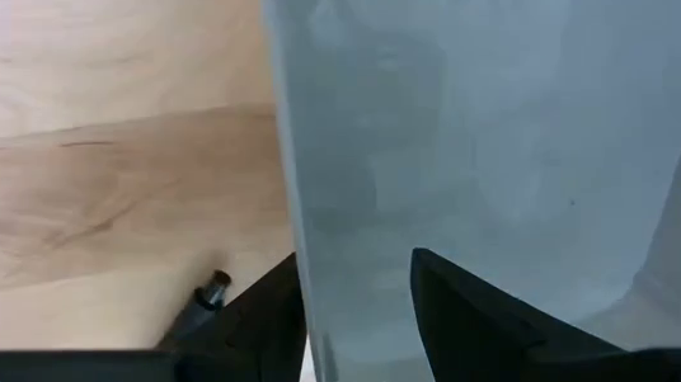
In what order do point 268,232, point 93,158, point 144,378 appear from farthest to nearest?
point 268,232
point 93,158
point 144,378

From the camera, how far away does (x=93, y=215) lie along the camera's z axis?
4.24 inches

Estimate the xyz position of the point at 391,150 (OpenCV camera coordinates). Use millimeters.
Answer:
(14, -11, 116)

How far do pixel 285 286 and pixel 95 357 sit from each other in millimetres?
49

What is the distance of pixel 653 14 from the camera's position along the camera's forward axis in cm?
11.5

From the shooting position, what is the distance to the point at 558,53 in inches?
4.51

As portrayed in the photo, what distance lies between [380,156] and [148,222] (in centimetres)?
6.7

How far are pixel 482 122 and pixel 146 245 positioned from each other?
10.2 centimetres

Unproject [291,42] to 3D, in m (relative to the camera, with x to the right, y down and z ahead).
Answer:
(-0.012, -0.036, 0.098)

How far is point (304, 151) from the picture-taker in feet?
0.364

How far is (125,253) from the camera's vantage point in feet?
0.376

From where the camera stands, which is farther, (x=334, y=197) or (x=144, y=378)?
(x=334, y=197)

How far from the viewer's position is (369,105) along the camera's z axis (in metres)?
0.109

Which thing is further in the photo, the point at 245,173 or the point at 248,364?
the point at 245,173

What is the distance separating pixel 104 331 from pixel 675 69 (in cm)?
19.0

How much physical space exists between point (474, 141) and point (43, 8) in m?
0.111

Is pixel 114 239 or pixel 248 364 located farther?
pixel 114 239

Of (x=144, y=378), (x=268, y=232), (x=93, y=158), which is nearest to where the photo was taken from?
(x=144, y=378)

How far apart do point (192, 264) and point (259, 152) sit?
4.1cm

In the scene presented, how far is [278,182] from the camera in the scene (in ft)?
0.376

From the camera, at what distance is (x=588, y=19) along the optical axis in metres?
0.112

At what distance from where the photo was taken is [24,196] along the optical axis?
10.1cm

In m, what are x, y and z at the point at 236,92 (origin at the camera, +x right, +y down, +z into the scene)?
(-0.026, -0.025, 0.101)
